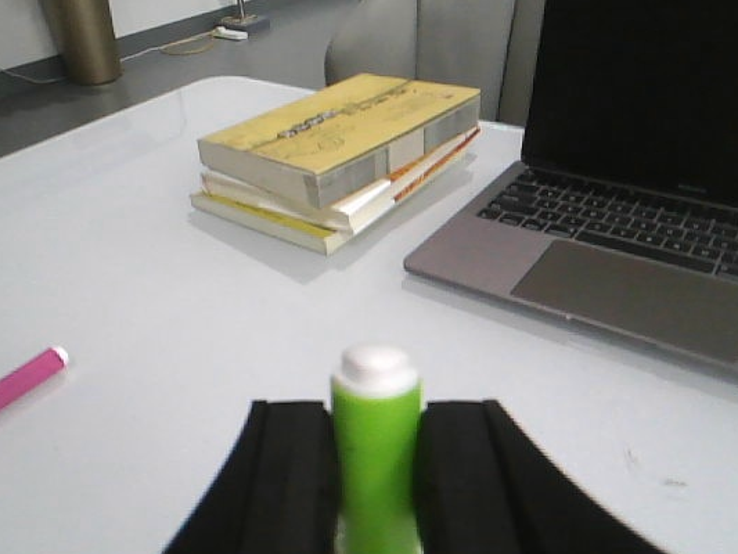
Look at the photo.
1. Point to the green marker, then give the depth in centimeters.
(378, 486), 11.1 cm
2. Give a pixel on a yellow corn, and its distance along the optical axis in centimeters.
not in view
